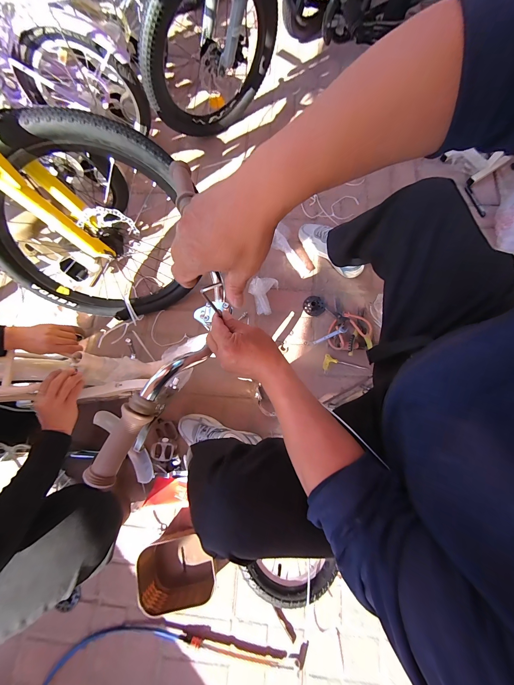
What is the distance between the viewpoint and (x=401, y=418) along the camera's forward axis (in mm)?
323

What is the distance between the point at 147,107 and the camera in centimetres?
93.1

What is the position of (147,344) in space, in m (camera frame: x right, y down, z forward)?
(-0.375, 0.008, 0.867)

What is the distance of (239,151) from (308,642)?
167.1 centimetres

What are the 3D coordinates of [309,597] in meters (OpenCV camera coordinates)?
(0.125, 0.603, 0.598)

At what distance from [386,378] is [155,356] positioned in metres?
0.701

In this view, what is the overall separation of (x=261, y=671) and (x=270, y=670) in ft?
0.072

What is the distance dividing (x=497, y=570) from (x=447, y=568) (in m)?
0.034

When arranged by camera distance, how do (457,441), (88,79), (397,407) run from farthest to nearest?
1. (88,79)
2. (397,407)
3. (457,441)

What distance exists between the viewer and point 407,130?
8.23 inches

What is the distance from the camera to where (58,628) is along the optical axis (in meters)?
0.673

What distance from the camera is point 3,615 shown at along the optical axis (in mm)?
434

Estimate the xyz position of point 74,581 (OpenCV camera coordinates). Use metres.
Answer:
(-0.353, 0.462, 0.489)

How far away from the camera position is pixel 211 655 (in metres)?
0.654

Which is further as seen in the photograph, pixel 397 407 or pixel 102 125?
pixel 102 125

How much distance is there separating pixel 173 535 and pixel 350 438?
2.137ft

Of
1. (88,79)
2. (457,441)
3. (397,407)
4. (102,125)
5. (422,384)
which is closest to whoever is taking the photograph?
(457,441)

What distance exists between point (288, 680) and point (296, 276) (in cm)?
113.1

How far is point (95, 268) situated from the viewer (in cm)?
93.3

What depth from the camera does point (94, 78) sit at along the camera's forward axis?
0.875 metres

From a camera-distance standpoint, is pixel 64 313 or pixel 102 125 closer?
pixel 102 125

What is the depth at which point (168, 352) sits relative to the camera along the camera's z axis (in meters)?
0.706

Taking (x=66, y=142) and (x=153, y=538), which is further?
(x=153, y=538)
